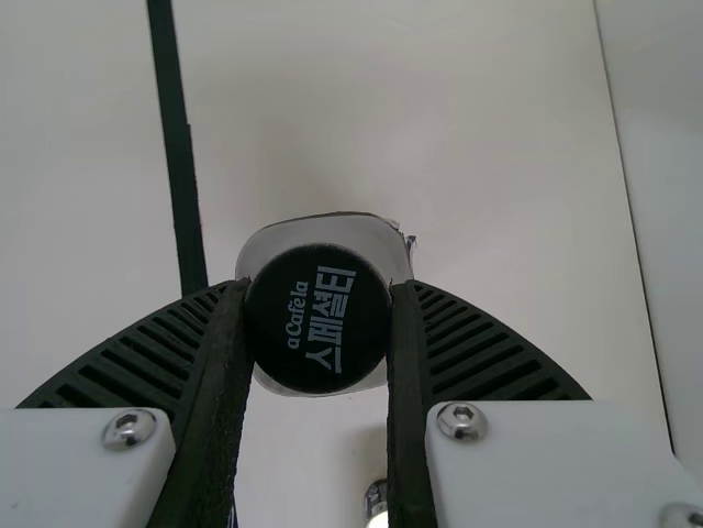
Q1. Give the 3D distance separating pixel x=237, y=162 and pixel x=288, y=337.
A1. Pixel x=288, y=337 lies at a distance from pixel x=237, y=162 of about 22.4 centimeters.

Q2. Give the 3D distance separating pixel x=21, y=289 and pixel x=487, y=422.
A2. Pixel x=487, y=422 lies at a distance from pixel x=21, y=289 of about 34.1 centimeters.

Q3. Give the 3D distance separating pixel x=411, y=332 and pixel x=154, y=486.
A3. Pixel x=154, y=486 lies at a distance from pixel x=411, y=332 of about 5.7 centimeters.

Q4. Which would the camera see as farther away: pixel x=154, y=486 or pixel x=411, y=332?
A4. Of pixel x=154, y=486 and pixel x=411, y=332, the more distant from the viewpoint is pixel x=411, y=332.

